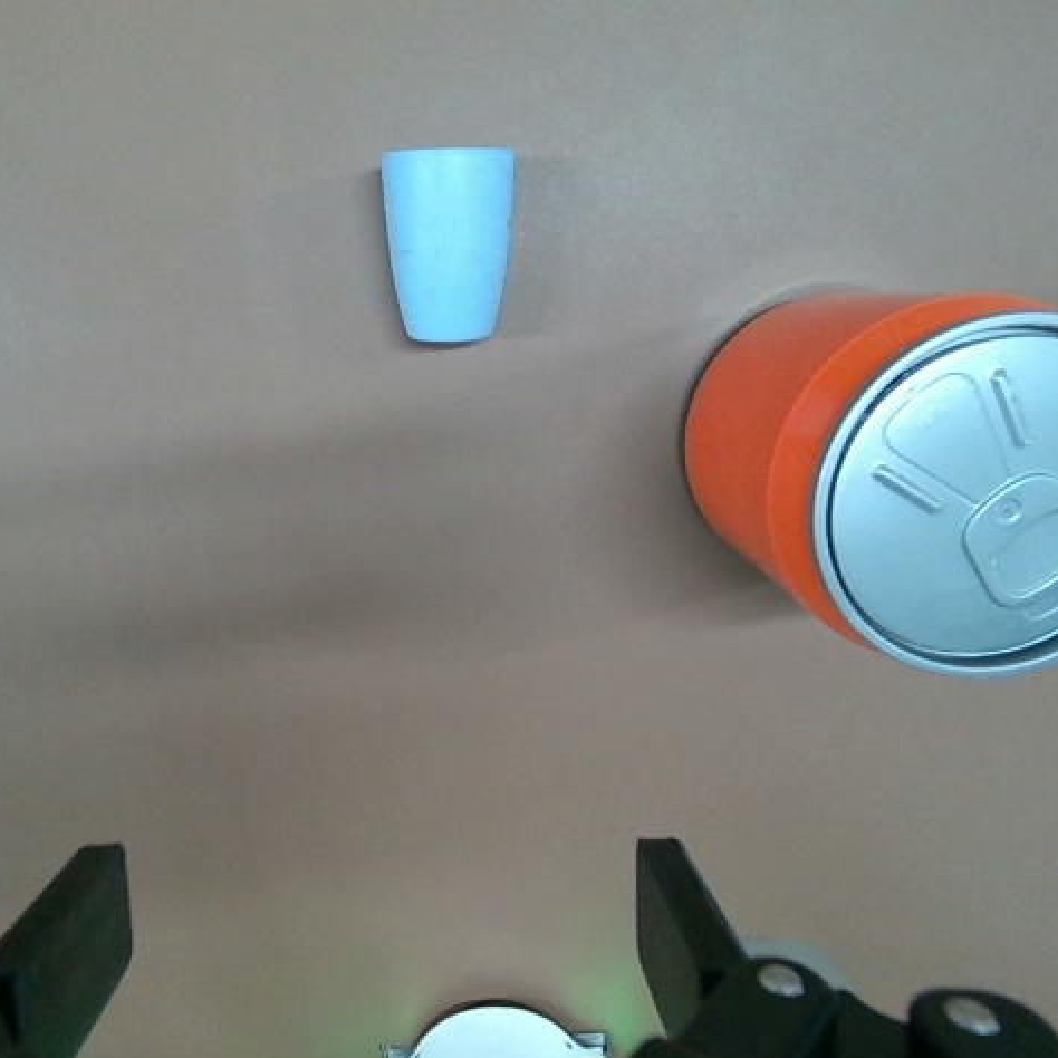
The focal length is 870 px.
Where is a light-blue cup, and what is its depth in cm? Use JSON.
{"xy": [447, 195], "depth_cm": 48.0}
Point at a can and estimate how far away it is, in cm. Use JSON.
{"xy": [922, 458], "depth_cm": 37.4}
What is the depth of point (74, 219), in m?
0.550
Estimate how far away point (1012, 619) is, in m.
0.394
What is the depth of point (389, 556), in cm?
60.9
